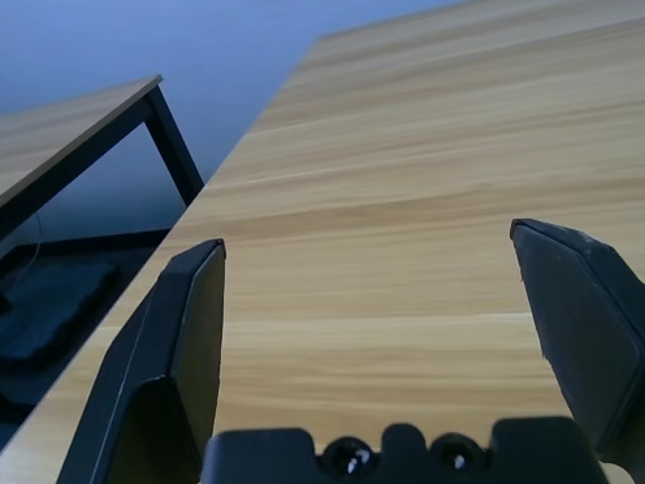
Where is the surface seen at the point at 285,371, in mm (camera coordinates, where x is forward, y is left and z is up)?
(261, 19, -65)

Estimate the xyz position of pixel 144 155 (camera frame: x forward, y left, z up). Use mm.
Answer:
(1443, 508, 249)

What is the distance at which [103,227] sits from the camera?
1.690 metres

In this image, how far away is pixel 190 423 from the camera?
8.4 cm

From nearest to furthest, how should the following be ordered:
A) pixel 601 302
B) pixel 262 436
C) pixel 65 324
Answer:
pixel 262 436, pixel 601 302, pixel 65 324

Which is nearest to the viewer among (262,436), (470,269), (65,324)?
(262,436)

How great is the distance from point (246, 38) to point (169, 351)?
1.176m

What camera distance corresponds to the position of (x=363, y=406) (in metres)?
0.229

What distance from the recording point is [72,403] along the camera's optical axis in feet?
0.890

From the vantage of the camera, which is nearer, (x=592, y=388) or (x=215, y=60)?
(x=592, y=388)

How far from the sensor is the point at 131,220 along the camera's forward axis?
1.634m

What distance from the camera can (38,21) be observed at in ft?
4.172

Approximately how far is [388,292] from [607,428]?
0.200 meters

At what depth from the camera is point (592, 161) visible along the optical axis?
0.329 meters

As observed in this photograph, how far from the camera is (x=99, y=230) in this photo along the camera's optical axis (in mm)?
1705

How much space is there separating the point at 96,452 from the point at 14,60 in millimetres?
1625

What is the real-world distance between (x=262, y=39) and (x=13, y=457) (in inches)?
41.33

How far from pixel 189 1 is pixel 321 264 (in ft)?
3.363

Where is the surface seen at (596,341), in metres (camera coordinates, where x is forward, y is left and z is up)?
(0.088, -0.046, -0.017)

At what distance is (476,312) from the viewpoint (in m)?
0.252

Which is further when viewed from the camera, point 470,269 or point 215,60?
point 215,60

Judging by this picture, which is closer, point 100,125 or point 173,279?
point 173,279

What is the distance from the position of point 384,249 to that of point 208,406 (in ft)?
0.754
